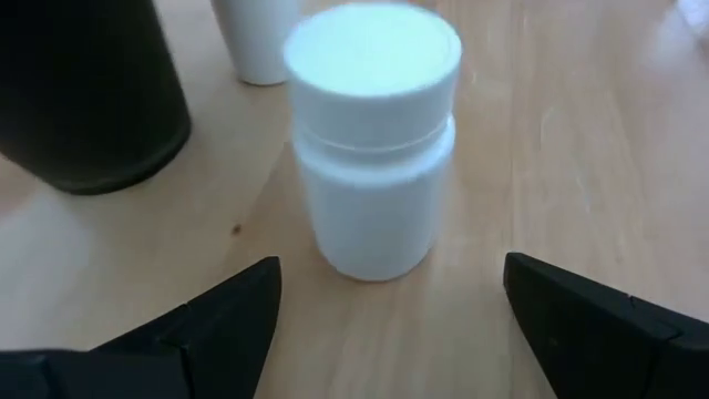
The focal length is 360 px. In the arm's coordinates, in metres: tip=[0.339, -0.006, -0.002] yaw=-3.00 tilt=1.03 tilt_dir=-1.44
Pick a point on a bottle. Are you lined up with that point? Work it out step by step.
Bottle: at (371, 145)
Spot straight below the gripper: (390, 266)
Error right in the picture ≈ -0.007 m
Error up in the picture ≈ -0.002 m
Picture right, in the arm's axes = (cos(yaw), sin(yaw)) = (cos(-3.00), sin(-3.00)) = (-0.990, -0.141)
Picture up, in the arm's axes = (-sin(yaw), cos(yaw)) = (0.141, -0.990)
Move = error right × picture right + error up × picture up = -0.007 × (-0.990, -0.141) + (-0.002) × (0.141, -0.990) = (0.007, 0.003) m
Target = tip + move = (0.339, -0.006) + (0.007, 0.003) = (0.346, -0.003) m
Length of the move = √(0.007² + 0.003²) = 0.008 m
Lined up (within 0.02 m)? 0.008 < 0.02, so yes
